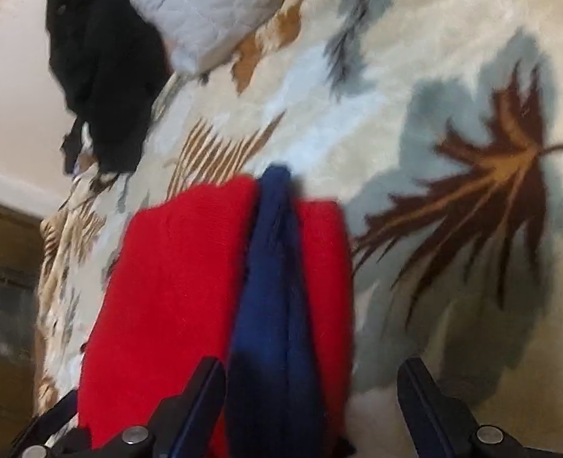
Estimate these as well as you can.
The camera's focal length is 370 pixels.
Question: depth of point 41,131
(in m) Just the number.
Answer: 0.984

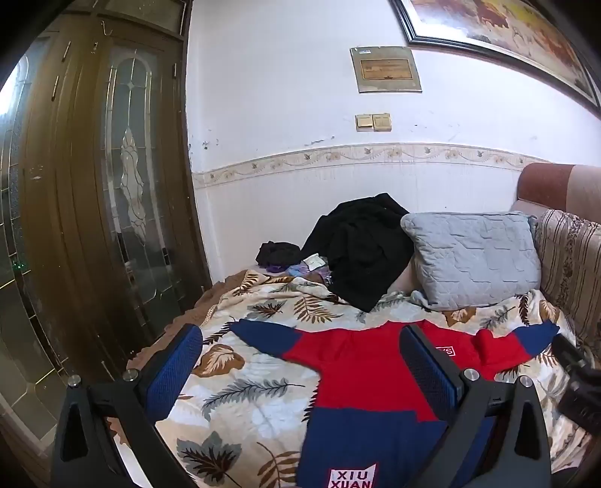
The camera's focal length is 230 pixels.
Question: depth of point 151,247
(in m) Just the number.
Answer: 0.967

